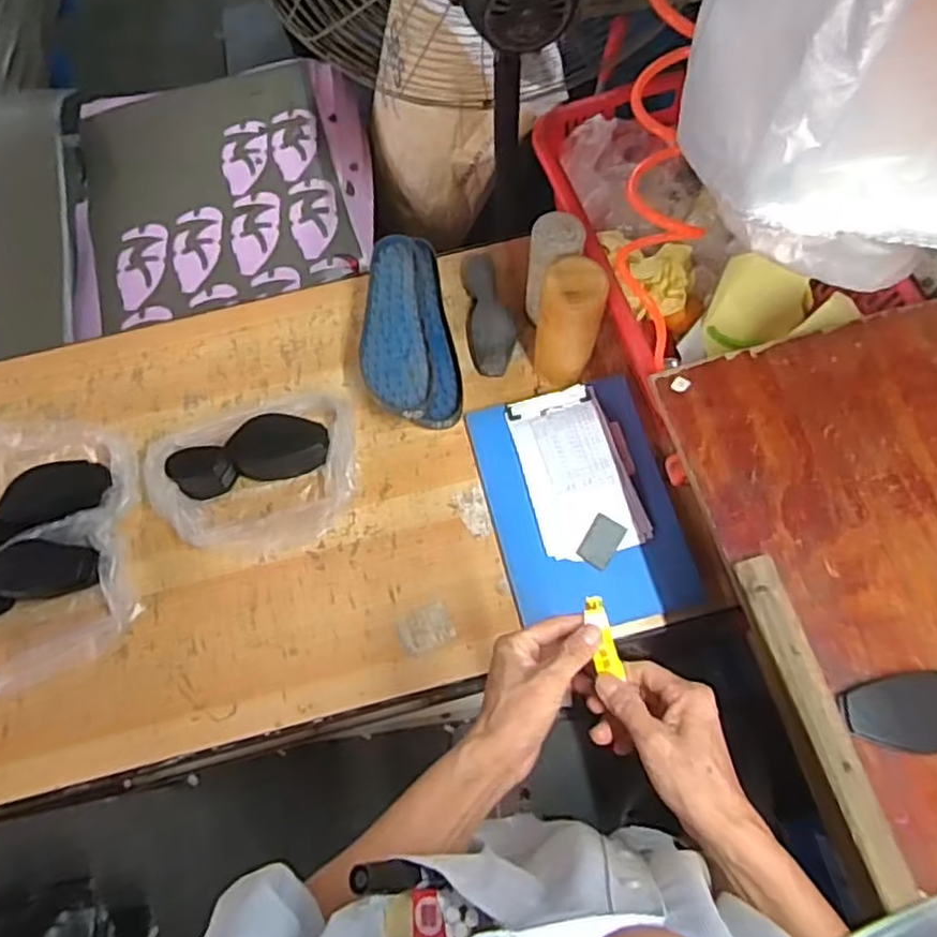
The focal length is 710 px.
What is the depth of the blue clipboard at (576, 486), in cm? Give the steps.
Edge pixels: (550, 394), (619, 634)
Actual span ≈ 32.4 cm
Span in the image = √((619 − 550)² + (634 − 394)²) = 250 px
Distance = focal length × actual span / span in the image = 710 × 32.4 / 250 = 92.0 cm
